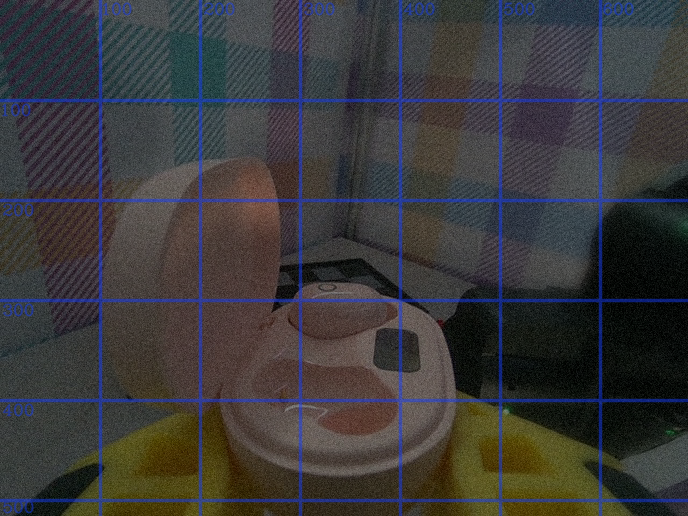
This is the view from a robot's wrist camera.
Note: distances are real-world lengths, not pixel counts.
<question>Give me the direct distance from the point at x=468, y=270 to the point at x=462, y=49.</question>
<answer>40.8 centimetres.</answer>
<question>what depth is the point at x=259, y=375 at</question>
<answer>7.2 centimetres.</answer>
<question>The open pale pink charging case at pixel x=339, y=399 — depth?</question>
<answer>7.0 centimetres.</answer>
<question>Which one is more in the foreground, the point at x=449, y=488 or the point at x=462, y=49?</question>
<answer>The point at x=449, y=488.</answer>
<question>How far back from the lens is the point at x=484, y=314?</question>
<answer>19.1 centimetres.</answer>
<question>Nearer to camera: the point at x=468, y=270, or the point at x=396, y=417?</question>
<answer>The point at x=396, y=417.</answer>
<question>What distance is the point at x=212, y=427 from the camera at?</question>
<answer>6.9 centimetres.</answer>
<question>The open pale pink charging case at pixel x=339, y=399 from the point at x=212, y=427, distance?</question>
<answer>2.1 centimetres.</answer>
